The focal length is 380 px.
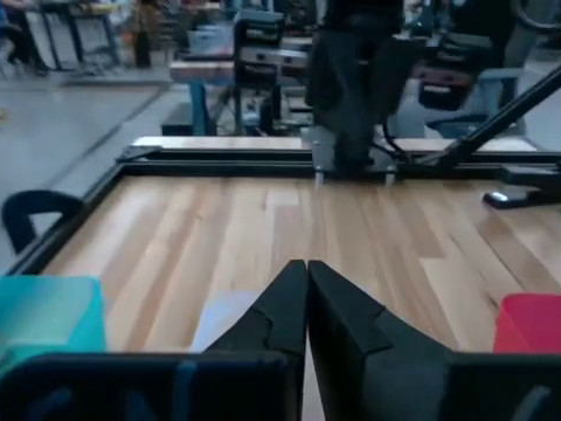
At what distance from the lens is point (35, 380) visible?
0.108 feet

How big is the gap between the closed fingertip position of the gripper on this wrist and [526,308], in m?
0.252

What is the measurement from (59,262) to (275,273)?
0.804ft

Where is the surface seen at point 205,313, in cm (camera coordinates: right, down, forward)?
(-5.4, 7.4, 26.9)

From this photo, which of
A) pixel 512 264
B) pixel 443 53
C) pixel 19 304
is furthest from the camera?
pixel 512 264

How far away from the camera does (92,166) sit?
112.57 inches

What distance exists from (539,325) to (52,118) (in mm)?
4441

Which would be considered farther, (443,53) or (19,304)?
(19,304)

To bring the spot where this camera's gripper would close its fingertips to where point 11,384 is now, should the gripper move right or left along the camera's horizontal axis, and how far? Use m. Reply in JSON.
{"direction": "left", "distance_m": 0.033}

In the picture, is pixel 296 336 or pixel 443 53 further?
pixel 443 53

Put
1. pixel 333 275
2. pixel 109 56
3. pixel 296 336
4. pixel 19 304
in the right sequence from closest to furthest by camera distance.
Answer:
pixel 296 336 → pixel 333 275 → pixel 19 304 → pixel 109 56

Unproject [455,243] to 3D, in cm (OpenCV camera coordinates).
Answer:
(20.9, 4.0, 45.4)

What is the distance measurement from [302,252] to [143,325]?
0.188 m

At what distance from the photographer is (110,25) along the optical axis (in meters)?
4.685

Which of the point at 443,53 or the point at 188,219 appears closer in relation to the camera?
the point at 443,53

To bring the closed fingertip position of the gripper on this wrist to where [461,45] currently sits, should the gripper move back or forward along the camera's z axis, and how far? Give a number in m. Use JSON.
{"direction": "forward", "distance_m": 0.160}

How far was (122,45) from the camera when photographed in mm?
4785

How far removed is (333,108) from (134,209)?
1.027 ft

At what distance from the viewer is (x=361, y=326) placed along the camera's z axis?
6.6 centimetres

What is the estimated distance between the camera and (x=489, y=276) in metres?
0.402

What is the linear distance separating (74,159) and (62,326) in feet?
10.114

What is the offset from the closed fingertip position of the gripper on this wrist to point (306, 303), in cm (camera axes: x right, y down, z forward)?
(-0.4, -0.1, -3.1)

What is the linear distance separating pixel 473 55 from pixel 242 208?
338 mm

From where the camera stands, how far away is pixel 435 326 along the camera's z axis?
0.341 meters

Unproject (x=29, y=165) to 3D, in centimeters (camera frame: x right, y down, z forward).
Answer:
(-193.0, -34.6, 287.5)

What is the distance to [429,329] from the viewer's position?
339 millimetres

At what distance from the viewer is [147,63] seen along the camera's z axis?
494.4 cm
